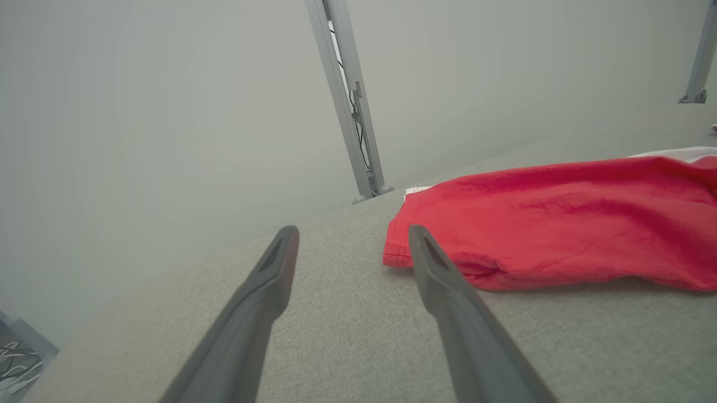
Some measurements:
Q: Is the camera more than 10 inches away from point (255, 24)? (yes/no)
A: yes
Q: Looking at this photo, what's the depth of point (255, 149)? Roughly is fine. Reply in plain English.
A: 25 inches from the camera.
Q: Is it point (507, 115) or point (473, 169) that's farther from the camera? Reply in plain English.
A: Point (507, 115) is deeper.
Q: Point (144, 254) — depth? Roughly is fine. Reply in plain English.
A: 27 inches or so.
